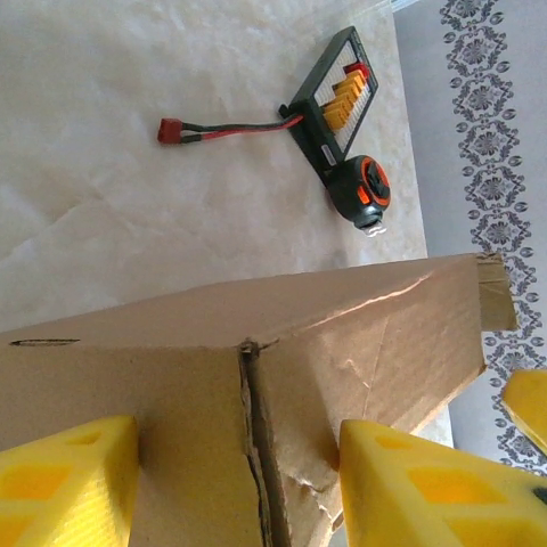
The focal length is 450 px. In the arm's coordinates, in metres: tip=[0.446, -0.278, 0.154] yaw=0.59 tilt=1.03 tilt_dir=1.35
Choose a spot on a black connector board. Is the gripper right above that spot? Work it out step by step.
Black connector board: pixel (324, 145)
Spot straight below the gripper: (237, 440)
Offset right in the picture ≈ 0.238 m
Offset up in the picture ≈ 0.192 m
Picture right, in the arm's axes = (cos(yaw), sin(yaw)) = (cos(0.59), sin(0.59)) = (0.831, 0.556)
Picture up, in the arm's axes = (-sin(yaw), cos(yaw)) = (-0.556, 0.831)
Move = offset right × picture right + offset up × picture up = 0.238 × (0.831, 0.556) + 0.192 × (-0.556, 0.831) = (0.091, 0.292) m
New position = tip + move = (0.446, -0.278) + (0.091, 0.292) = (0.537, 0.014) m
Length of the move = √(0.091² + 0.292²) = 0.306 m
Lined up (within 0.02 m)? 0.306 ≥ 0.02, so no
